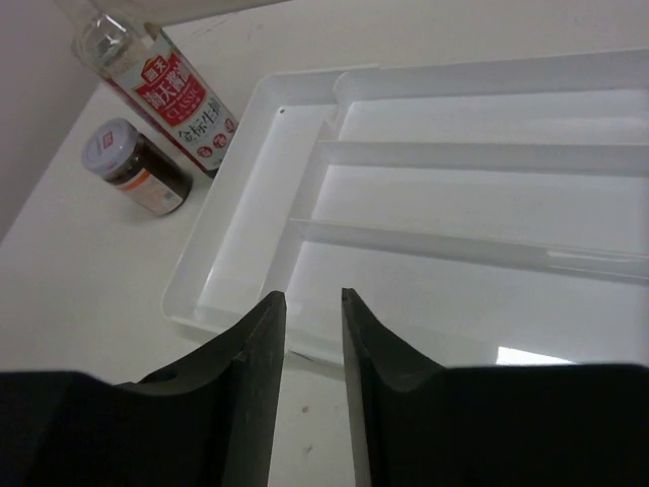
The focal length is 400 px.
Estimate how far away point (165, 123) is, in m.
0.354
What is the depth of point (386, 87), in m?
0.381
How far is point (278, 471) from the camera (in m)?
0.281
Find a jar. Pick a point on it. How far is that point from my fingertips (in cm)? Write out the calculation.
Where the fingertips would meet: pixel (312, 298), depth ≈ 14.9 cm
Jar: pixel (118, 152), depth ≈ 37.1 cm
Ahead = object depth − fingertip depth = 37.1 − 14.9 = 22.2 cm
Right of the fingertips ≈ -19.0 cm
Down from the fingertips ≈ -10.8 cm
Straight-line distance = √(ahead² + right² + down²) = √(22.2² + (-19.0)² + (-10.8)²) = 31.2 cm
